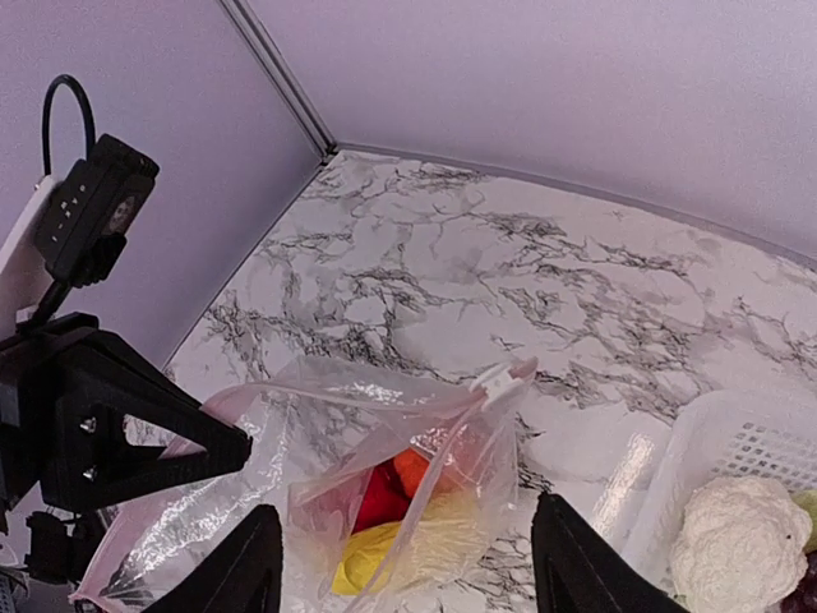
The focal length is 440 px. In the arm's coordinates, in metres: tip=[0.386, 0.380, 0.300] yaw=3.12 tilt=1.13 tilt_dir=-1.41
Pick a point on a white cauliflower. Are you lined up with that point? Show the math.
White cauliflower: at (738, 558)
Going straight down, the gripper lands at: (529, 561)
Gap right in the image ≈ 0.148 m
Gap up in the image ≈ -0.034 m
Image right, in the arm's axes = (cos(yaw), sin(yaw)) = (cos(3.12), sin(3.12)) = (-1.000, 0.022)
Image up, in the arm's axes = (-sin(yaw), cos(yaw)) = (-0.022, -1.000)
Move = gap right · image right + gap up · image up = 0.148 · (-1.000, 0.022) + (-0.034) · (-0.022, -1.000) = (-0.147, 0.037) m
Goal = tip + move = (0.386, 0.380) + (-0.147, 0.037) = (0.239, 0.417) m
Length of the move = √((-0.147)² + 0.037²) = 0.152 m
Lined up (within 0.02 m)? 0.152 ≥ 0.02, so no
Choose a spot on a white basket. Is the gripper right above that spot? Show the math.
White basket: at (730, 433)
Going straight down, the gripper lands at: (529, 561)
Gap right in the image ≈ 0.160 m
Gap up in the image ≈ 0.050 m
Image right, in the arm's axes = (cos(yaw), sin(yaw)) = (cos(3.12), sin(3.12)) = (-1.000, 0.022)
Image up, in the arm's axes = (-sin(yaw), cos(yaw)) = (-0.022, -1.000)
Move = gap right · image right + gap up · image up = 0.160 · (-1.000, 0.022) + 0.050 · (-0.022, -1.000) = (-0.161, -0.046) m
Goal = tip + move = (0.386, 0.380) + (-0.161, -0.046) = (0.225, 0.334) m
Length of the move = √((-0.161)² + (-0.046)²) = 0.167 m
Lined up (within 0.02 m)? 0.167 ≥ 0.02, so no
